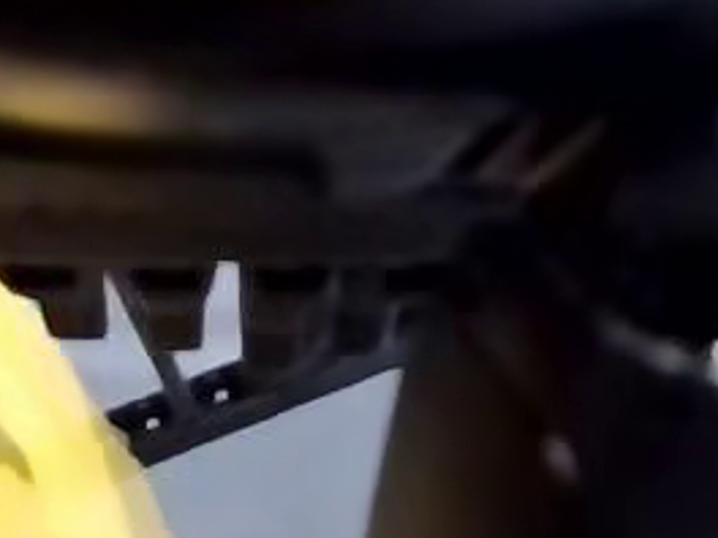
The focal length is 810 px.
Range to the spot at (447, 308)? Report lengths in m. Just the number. 0.06
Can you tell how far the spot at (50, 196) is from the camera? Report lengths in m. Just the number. 0.06
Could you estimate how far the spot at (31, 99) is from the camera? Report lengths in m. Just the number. 0.05
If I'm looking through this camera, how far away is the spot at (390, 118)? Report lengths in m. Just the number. 0.05
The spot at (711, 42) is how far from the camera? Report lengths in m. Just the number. 0.06
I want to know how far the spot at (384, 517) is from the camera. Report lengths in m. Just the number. 0.06
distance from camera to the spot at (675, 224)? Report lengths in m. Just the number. 0.06
